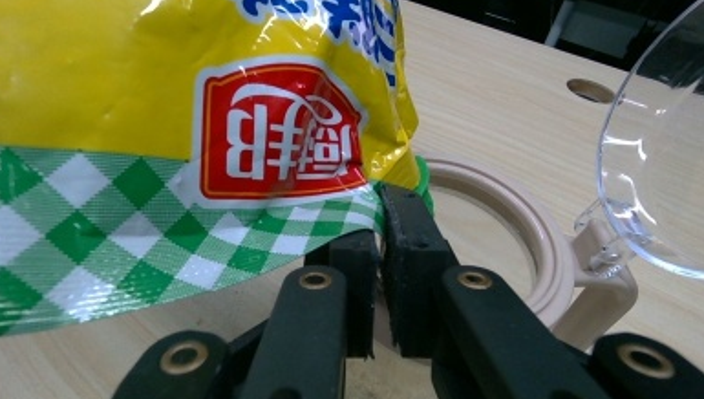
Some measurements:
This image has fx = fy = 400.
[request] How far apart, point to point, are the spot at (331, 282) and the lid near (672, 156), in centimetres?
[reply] 12.0 cm
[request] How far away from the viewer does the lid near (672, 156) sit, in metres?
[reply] 0.127 m
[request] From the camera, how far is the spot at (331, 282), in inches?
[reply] 2.8 in
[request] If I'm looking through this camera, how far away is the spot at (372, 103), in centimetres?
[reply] 9.3 cm
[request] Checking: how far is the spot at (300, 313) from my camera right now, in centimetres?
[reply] 6.4 cm
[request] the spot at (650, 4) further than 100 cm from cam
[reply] Yes
